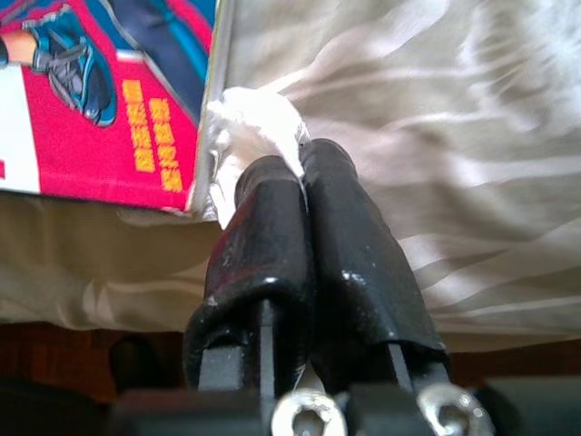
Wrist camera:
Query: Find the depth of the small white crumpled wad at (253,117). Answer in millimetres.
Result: 111
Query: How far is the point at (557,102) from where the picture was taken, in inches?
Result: 3.9
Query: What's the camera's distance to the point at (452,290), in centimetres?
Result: 12.3
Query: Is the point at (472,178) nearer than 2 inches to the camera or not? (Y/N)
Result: N
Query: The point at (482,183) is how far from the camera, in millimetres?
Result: 106
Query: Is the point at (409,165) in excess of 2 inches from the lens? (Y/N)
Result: Y
